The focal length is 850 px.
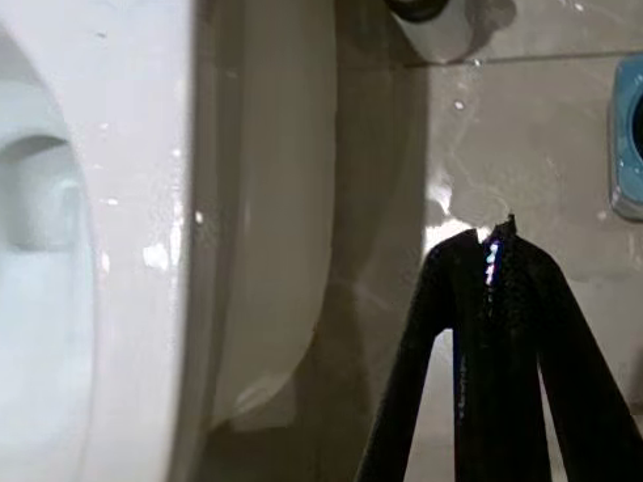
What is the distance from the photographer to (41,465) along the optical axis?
1.685ft

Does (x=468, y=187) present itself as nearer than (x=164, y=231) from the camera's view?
No

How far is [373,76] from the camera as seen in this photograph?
72.2cm

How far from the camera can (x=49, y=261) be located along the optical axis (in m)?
0.574

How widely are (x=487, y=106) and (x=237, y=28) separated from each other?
1.156 feet

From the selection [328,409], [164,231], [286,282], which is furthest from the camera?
[328,409]

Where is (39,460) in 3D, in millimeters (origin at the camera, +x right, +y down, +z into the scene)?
(-168, 132, 516)

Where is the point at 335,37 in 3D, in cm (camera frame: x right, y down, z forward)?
(1.4, -17.2, 72.9)

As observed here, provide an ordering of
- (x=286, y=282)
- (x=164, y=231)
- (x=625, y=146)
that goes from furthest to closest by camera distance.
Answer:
(x=286, y=282), (x=625, y=146), (x=164, y=231)

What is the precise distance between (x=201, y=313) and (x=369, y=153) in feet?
1.242

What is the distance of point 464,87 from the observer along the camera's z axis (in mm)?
706

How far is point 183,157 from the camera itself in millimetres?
361

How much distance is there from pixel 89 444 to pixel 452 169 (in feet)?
1.402

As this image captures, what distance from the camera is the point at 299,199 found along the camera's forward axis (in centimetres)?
63.8

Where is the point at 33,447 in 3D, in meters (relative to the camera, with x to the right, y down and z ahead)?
(-0.174, 0.126, 0.523)

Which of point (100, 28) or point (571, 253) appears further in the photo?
point (571, 253)

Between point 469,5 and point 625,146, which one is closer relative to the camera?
point 625,146

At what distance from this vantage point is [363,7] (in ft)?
2.369

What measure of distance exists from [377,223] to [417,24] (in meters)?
0.189

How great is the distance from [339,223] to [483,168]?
0.131m

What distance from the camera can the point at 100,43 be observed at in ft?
1.214

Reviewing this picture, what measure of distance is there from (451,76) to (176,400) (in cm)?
43.7

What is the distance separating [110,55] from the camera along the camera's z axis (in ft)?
1.209
